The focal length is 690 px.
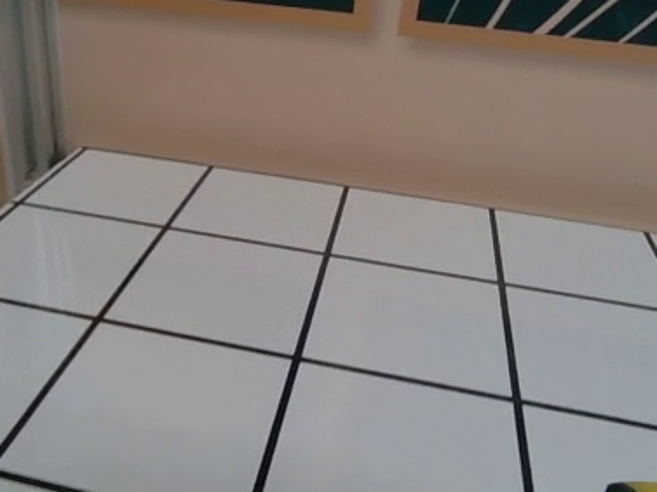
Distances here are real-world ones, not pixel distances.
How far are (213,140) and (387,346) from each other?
247mm

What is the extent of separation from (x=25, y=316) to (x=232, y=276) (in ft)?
0.37

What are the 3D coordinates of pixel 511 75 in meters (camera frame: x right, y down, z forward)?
(0.119, -0.112, 0.471)

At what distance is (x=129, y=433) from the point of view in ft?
0.88

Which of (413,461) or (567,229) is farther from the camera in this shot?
(567,229)

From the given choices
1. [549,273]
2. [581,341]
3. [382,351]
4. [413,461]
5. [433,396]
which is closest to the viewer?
[413,461]

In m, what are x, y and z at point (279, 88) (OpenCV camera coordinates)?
(-0.035, -0.112, 0.493)

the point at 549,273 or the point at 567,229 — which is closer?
the point at 549,273

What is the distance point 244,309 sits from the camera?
352mm

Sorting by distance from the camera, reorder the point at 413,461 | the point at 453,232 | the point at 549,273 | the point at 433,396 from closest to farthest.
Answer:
the point at 413,461 → the point at 433,396 → the point at 549,273 → the point at 453,232

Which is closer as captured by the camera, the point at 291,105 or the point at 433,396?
the point at 433,396

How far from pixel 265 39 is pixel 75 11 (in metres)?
0.14

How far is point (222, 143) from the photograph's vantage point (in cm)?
51.6

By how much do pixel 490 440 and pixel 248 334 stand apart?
0.395ft

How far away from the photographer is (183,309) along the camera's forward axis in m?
0.35

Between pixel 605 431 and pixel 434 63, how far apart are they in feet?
0.87

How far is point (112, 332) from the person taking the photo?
32.3cm

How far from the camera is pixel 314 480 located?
261mm

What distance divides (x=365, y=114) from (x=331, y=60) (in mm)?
44

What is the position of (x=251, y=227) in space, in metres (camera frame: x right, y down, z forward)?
(-0.048, -0.011, 0.431)

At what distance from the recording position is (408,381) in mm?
318

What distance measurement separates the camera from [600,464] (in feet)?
0.94

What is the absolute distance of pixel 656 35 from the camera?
44.9 cm
